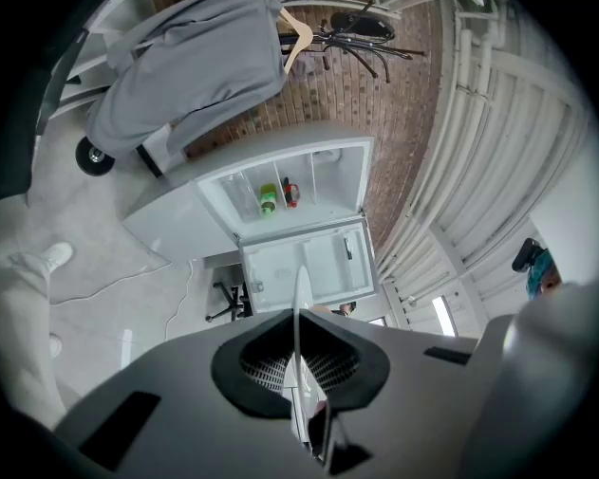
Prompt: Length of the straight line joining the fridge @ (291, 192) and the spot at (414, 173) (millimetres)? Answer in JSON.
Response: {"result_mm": 1457}

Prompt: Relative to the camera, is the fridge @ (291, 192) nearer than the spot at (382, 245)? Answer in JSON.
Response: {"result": true}

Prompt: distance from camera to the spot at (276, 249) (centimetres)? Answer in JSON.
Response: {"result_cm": 82.7}

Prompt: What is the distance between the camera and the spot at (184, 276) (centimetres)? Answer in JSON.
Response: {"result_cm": 99.6}

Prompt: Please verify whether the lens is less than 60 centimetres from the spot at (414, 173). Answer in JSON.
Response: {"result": false}

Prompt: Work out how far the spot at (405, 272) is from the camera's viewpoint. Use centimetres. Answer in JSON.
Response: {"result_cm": 247.8}

